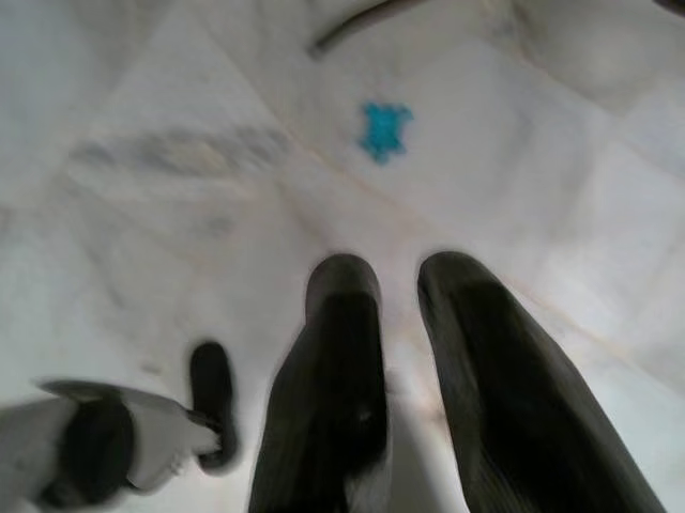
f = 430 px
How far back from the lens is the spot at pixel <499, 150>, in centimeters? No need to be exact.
Close to 64 centimeters.

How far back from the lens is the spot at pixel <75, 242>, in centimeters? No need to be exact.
Roughly 70 centimeters.

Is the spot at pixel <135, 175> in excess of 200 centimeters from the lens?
no

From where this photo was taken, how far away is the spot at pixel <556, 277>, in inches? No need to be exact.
It's 24 inches away.

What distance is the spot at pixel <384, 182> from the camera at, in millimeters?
About 650 millimeters.

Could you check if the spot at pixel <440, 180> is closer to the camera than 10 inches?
no

